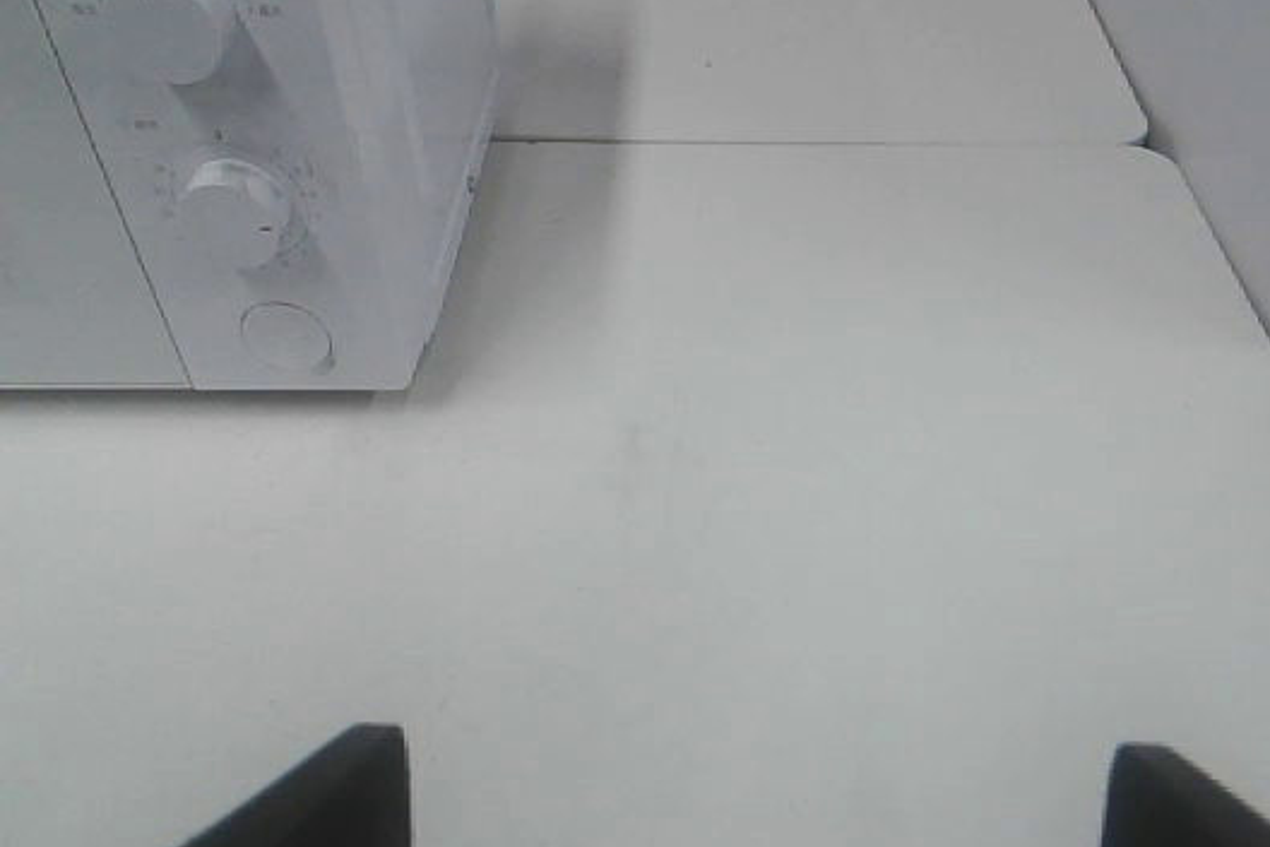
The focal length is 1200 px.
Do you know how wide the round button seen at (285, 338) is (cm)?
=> About 3.4 cm across.
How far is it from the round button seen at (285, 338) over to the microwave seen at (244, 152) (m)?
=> That's roughly 0.083 m.
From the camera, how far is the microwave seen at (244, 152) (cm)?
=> It's about 43.1 cm away.
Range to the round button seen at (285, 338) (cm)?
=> It's about 49.0 cm away.
